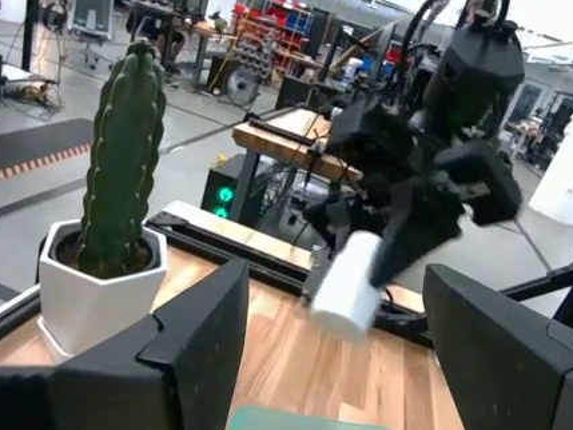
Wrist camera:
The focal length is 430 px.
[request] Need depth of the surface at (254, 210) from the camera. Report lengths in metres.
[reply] 2.33 m
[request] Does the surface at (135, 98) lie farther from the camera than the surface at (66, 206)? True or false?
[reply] False
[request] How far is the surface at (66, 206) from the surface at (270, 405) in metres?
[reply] 2.38 m
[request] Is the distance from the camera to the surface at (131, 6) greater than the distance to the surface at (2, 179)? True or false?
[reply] True
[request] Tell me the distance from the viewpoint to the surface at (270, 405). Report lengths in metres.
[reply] 0.55 m
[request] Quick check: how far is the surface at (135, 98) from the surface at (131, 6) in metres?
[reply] 5.35 m
